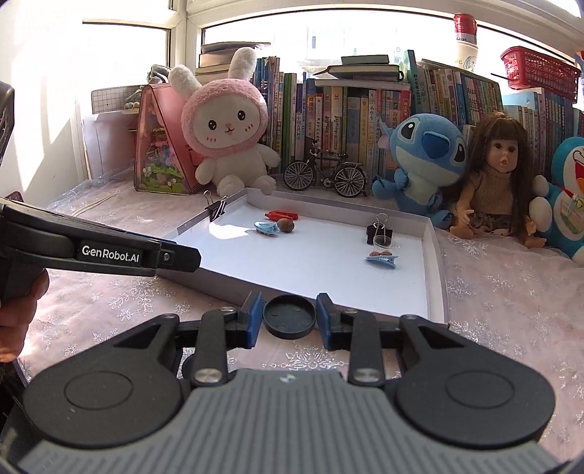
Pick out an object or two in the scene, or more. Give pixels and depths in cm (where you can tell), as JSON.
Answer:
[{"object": "tray", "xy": [436, 263], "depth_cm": 27.2}, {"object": "round black lid", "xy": [289, 316]}, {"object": "small clear cup", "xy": [383, 241]}]

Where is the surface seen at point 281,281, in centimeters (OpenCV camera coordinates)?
(-0.8, 5.1, 28.1)

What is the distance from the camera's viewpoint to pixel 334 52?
65.6 cm

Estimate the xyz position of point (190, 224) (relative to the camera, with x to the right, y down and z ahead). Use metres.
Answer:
(-0.126, -0.011, 0.335)

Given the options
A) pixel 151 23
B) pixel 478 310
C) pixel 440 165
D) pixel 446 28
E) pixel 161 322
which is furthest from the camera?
pixel 151 23

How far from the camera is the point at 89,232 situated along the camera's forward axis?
0.091m

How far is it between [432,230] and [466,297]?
107mm

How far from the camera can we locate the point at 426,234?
34.9 centimetres

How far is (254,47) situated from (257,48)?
0.034 feet

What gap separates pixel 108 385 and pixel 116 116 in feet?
2.655

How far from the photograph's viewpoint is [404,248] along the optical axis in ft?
1.125

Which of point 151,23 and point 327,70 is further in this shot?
point 151,23

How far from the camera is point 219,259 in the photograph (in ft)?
1.024

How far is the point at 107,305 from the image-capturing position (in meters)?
0.229

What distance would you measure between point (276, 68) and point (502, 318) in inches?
23.55

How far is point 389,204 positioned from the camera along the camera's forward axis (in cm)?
50.2

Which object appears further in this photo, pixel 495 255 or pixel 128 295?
pixel 495 255

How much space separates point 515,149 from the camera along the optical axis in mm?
324
